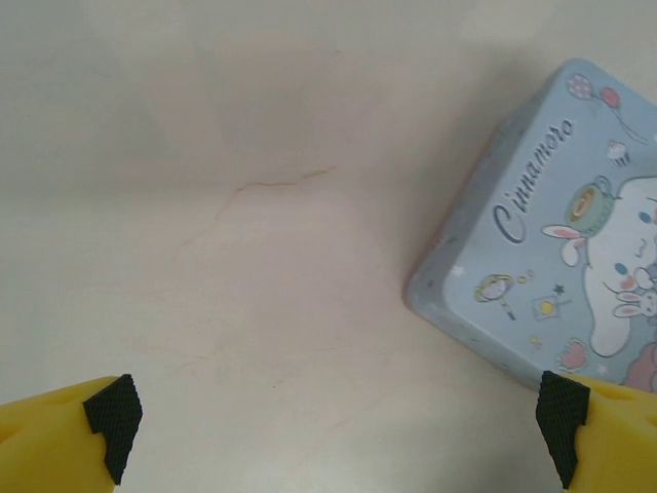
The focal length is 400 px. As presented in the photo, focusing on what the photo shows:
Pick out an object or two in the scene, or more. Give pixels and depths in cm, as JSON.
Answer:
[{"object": "tin", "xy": [559, 262], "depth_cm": 21.2}]

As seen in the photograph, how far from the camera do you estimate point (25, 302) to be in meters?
0.245

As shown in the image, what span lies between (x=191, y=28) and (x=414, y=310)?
0.835 ft

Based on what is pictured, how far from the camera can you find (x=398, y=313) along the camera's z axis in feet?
0.898

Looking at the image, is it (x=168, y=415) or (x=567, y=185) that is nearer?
(x=567, y=185)

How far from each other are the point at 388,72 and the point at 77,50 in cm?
22.1

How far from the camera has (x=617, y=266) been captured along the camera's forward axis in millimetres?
217

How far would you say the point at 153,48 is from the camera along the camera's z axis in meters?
0.284

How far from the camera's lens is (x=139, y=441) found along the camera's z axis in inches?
9.47

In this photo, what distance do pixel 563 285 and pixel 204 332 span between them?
0.689 ft

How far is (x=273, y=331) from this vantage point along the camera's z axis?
26.1cm

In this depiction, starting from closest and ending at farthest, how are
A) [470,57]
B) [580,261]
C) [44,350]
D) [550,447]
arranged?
[550,447] → [580,261] → [44,350] → [470,57]

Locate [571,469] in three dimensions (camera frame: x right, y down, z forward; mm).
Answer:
(50, 47, 83)

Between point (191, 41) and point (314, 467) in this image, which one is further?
point (191, 41)

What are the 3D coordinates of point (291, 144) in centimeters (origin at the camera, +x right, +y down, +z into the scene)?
(-2.7, -7.0, 28.4)

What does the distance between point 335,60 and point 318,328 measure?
196 mm

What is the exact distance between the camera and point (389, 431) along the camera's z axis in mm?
260

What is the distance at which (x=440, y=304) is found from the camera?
203 millimetres
